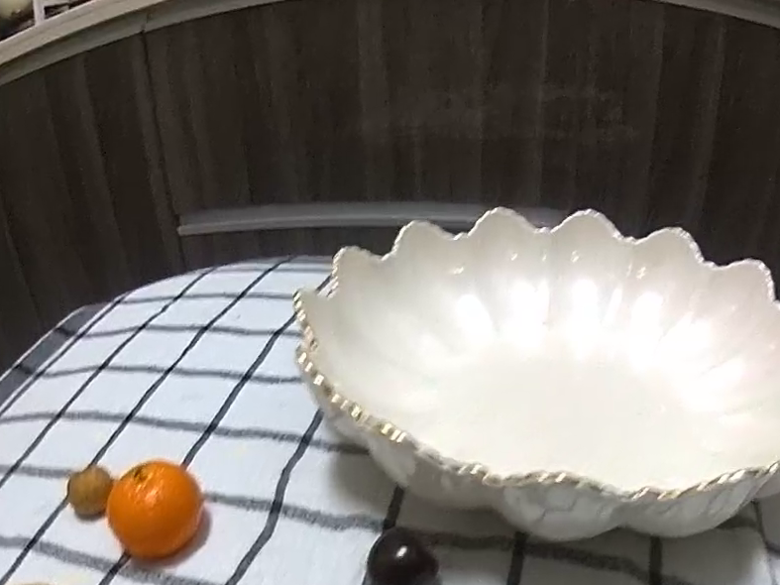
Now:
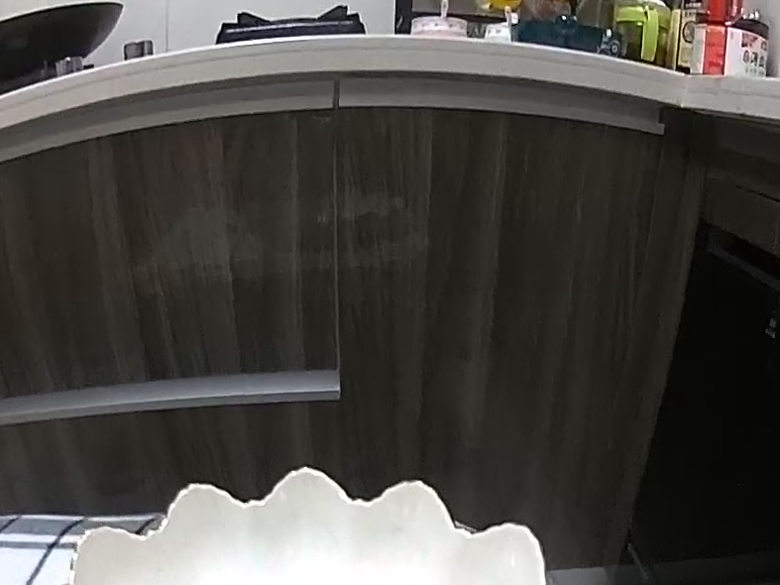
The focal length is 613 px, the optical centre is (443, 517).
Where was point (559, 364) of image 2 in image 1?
[760, 237]
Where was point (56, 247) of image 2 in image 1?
[320, 79]
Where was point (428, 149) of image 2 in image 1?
[659, 37]
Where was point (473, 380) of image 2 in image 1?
hidden
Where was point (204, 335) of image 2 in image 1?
[452, 167]
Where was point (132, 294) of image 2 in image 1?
[388, 125]
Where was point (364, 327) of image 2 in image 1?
[596, 177]
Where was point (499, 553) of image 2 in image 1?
[739, 281]
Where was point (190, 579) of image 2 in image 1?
[488, 278]
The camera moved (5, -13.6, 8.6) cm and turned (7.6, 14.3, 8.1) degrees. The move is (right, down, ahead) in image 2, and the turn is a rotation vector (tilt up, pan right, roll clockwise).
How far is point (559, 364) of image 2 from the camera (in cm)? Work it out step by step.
Same point in image 1: (760, 237)
Lens distortion: too large to triangulate
Depth ≈ 73.4 cm
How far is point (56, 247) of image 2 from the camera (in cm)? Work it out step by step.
Same point in image 1: (320, 79)
Lens distortion: too large to triangulate
Depth ≈ 54.7 cm
